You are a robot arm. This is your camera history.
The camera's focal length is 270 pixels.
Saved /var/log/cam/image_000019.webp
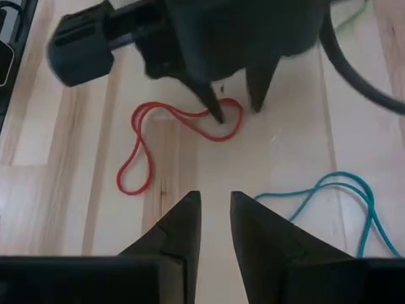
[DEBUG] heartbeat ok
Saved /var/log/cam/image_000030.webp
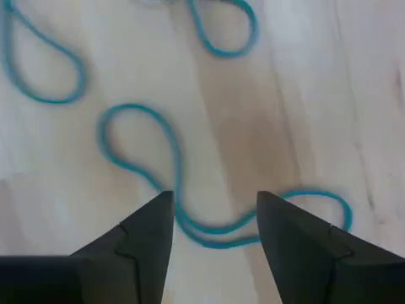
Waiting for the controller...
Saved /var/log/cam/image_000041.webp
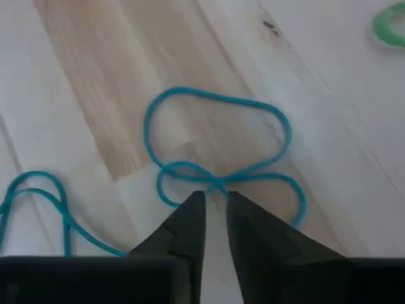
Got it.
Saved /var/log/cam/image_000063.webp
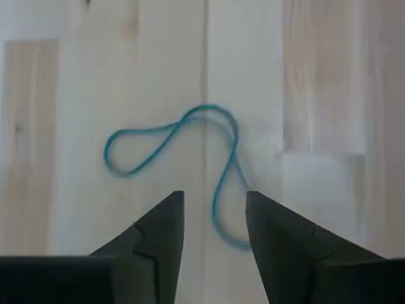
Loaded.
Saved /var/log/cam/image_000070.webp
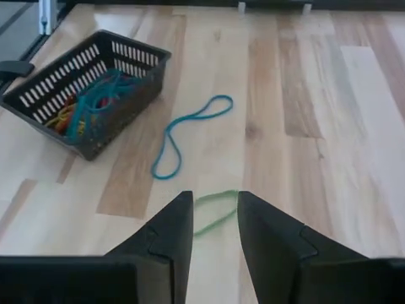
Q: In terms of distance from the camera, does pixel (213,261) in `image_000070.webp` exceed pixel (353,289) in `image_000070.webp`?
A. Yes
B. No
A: A. Yes
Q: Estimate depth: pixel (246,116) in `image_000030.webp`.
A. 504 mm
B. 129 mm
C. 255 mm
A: B. 129 mm
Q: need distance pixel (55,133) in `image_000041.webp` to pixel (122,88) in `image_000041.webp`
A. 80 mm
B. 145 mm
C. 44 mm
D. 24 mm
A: C. 44 mm
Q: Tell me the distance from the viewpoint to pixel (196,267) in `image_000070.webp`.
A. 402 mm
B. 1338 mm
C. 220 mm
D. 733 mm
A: C. 220 mm
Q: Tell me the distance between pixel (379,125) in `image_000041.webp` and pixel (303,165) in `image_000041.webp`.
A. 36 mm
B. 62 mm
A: A. 36 mm
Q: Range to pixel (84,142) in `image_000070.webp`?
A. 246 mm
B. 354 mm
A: A. 246 mm
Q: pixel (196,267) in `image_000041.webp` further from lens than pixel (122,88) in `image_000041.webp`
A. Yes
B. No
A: B. No
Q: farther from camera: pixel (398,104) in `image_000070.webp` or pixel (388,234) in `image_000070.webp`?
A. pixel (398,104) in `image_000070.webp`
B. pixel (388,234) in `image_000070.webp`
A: A. pixel (398,104) in `image_000070.webp`
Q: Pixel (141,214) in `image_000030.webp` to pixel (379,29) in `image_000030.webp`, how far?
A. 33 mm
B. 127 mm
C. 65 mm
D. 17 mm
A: B. 127 mm
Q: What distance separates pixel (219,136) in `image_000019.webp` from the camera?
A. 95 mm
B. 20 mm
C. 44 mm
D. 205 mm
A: D. 205 mm
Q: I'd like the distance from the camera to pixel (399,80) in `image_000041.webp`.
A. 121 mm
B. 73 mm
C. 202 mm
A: A. 121 mm
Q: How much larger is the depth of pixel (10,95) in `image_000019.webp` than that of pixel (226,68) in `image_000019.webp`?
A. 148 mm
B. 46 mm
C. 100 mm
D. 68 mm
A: A. 148 mm
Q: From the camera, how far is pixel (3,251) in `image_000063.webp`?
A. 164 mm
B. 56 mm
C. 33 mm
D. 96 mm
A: A. 164 mm
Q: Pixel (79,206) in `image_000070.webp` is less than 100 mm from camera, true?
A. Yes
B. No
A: B. No
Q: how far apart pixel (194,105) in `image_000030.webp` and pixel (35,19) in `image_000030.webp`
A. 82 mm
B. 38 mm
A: A. 82 mm
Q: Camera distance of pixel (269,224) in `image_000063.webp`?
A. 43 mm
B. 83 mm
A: B. 83 mm
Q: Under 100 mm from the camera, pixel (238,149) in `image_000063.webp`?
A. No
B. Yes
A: A. No
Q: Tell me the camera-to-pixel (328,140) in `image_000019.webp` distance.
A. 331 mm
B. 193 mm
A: B. 193 mm
